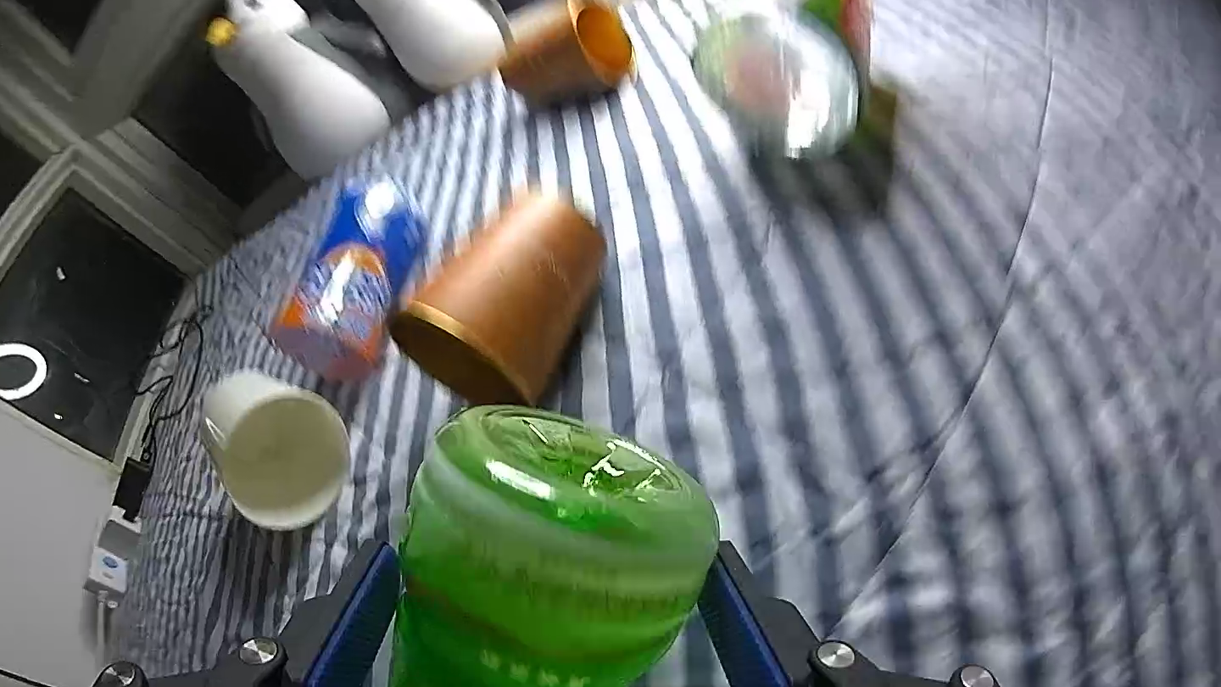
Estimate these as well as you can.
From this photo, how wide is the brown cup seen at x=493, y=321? 5.7cm or so.
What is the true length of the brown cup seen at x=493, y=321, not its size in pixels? I'd say 9.7cm.
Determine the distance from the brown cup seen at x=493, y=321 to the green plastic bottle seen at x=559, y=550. It's about 11.5cm.
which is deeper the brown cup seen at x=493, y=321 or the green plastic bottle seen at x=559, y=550 The brown cup, it's more distant.
